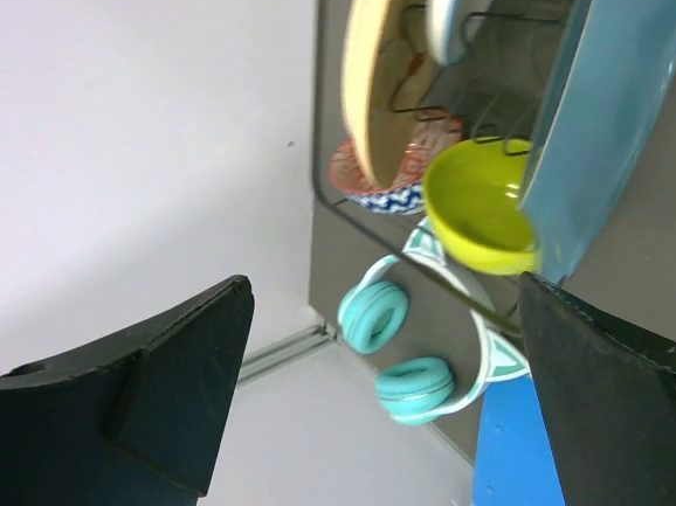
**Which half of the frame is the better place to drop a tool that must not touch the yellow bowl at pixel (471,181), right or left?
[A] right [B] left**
[B]

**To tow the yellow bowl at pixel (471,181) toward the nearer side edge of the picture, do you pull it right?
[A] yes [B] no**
[A]

